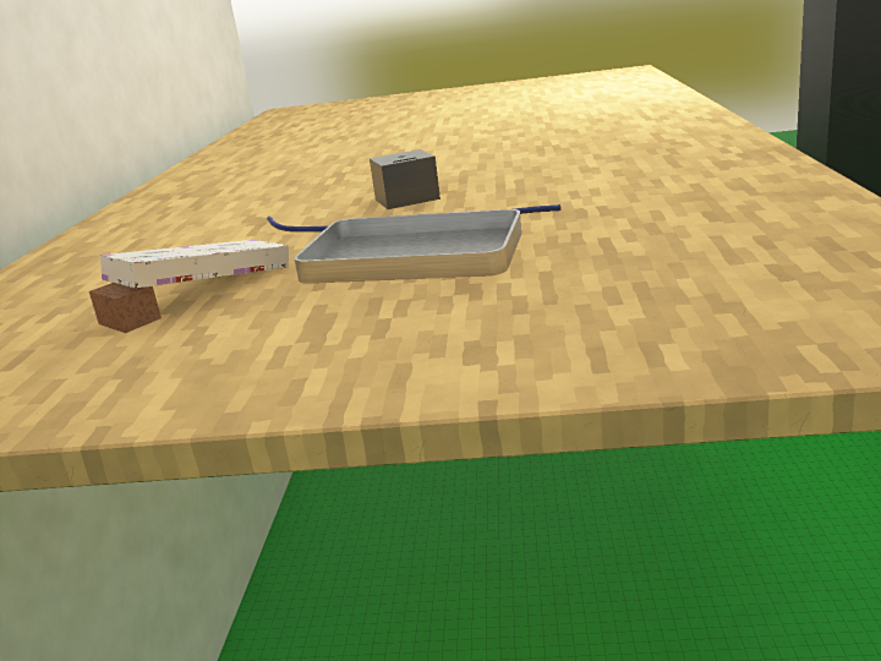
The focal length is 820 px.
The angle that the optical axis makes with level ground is 23 deg.
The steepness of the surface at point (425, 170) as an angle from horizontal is 90 deg.
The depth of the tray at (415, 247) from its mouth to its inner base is 1.9 cm.
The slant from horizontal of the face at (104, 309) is 90 deg.
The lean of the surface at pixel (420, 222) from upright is 1 deg.
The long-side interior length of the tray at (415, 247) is 19.9 cm.
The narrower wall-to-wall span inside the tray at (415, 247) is 13.5 cm.
